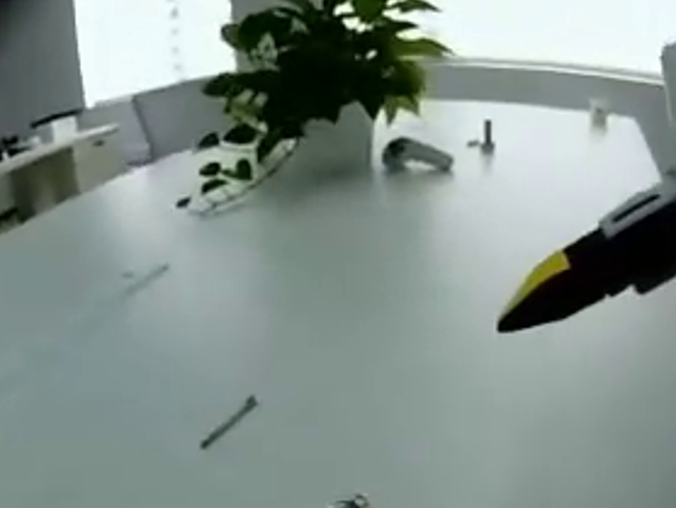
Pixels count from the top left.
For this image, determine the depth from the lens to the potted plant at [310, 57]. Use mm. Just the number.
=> 812
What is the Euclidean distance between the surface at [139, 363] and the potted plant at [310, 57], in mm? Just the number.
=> 599
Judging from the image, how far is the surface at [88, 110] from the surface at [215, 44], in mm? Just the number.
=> 1489
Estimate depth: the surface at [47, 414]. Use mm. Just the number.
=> 341
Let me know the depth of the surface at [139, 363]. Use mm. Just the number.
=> 393
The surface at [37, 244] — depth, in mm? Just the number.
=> 774
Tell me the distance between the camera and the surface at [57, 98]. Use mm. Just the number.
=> 4084
